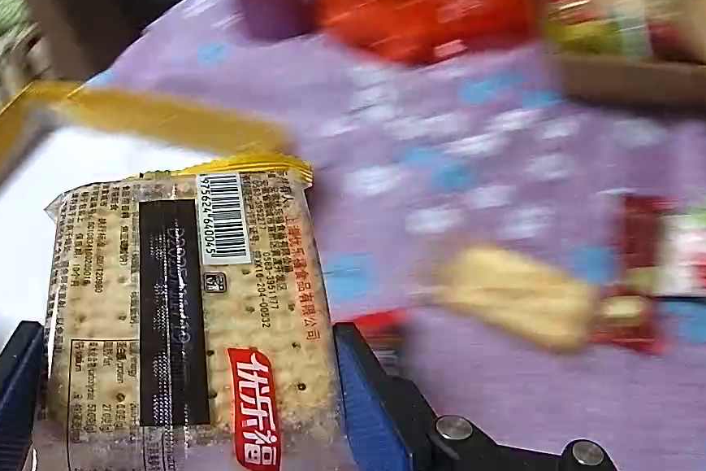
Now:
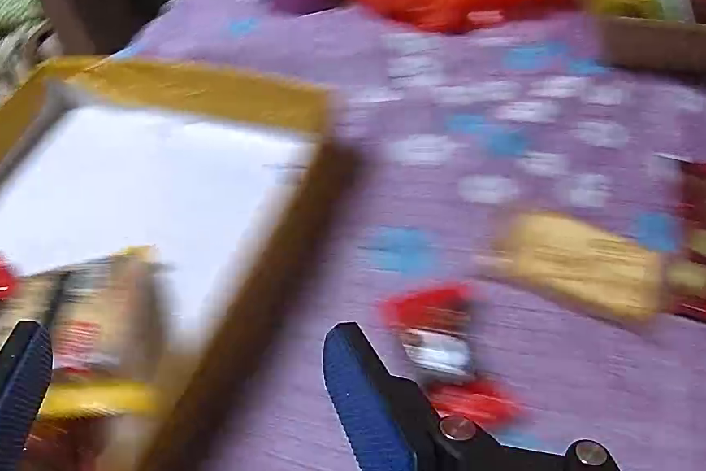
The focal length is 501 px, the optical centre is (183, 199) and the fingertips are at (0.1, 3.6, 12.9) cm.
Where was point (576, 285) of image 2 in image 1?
[511, 313]
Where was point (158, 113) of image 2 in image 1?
[131, 138]
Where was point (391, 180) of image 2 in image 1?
[342, 210]
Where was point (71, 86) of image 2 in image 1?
[51, 111]
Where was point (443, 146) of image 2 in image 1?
[393, 177]
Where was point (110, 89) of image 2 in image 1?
[86, 114]
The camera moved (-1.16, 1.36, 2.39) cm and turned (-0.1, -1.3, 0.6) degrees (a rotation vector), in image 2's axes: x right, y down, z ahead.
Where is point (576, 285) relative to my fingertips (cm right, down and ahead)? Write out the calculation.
Match in image 1: (511, 313)
Lens distortion: too large to triangulate
Depth by eye ≈ 15.0 cm
Right of the camera ≈ 15.4 cm
Down from the camera ≈ 3.4 cm
Offset = (right, down, depth) − fingertips = (15.4, 3.4, 15.0) − (0.1, 3.6, 12.9) = (15.3, -0.2, 2.1) cm
If I closed now, would that point be between the fingertips? no
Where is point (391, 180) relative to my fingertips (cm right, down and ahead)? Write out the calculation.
Match in image 1: (342, 210)
Lens distortion: too large to triangulate
Depth by eye ≈ 23.2 cm
Right of the camera ≈ 10.3 cm
Down from the camera ≈ -0.9 cm
Offset = (right, down, depth) − fingertips = (10.3, -0.9, 23.2) − (0.1, 3.6, 12.9) = (10.2, -4.5, 10.3) cm
If I closed now, would that point be between the fingertips? no
